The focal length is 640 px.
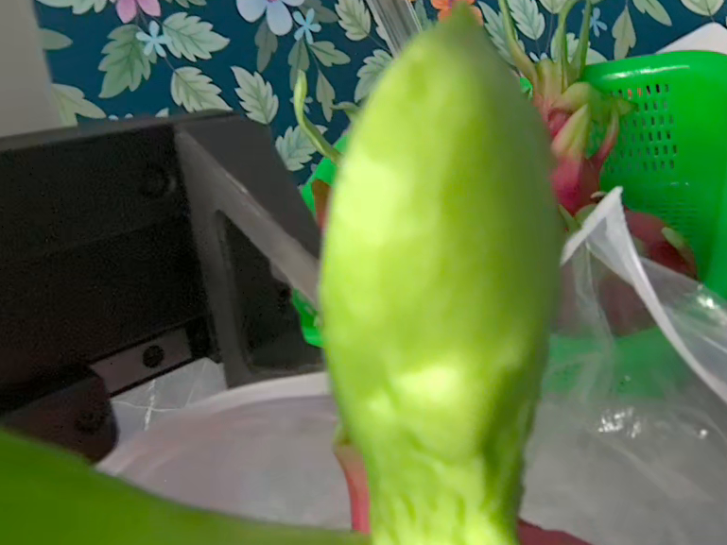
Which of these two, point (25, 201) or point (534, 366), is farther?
point (25, 201)

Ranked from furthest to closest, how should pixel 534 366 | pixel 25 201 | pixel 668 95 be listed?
pixel 668 95, pixel 25 201, pixel 534 366

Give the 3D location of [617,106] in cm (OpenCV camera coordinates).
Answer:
(19.8, -11.9, 47.8)

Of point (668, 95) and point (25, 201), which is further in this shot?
point (668, 95)

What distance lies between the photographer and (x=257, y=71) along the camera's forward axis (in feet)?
2.641

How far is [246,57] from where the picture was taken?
794mm

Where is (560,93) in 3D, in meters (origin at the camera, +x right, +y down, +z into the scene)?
(0.146, -0.121, 0.458)

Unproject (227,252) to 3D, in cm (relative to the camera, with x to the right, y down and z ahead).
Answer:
(-2.8, -0.4, 14.2)

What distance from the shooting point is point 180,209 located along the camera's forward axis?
14.7 centimetres

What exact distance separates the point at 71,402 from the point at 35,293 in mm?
23

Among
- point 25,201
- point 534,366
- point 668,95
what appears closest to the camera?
point 534,366

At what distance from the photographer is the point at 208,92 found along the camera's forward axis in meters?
0.782

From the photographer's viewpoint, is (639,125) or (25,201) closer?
(25,201)

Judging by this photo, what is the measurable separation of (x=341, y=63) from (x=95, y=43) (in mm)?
291

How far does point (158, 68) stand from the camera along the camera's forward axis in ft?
2.448

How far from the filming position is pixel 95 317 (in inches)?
5.74

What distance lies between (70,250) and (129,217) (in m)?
0.013

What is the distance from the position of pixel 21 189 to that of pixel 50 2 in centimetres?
63.9

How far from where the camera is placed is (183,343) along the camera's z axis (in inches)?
6.25

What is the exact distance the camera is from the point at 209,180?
138 millimetres

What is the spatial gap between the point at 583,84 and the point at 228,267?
38.3 cm

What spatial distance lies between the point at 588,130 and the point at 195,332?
35.9 cm

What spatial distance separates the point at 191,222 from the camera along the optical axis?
148 mm
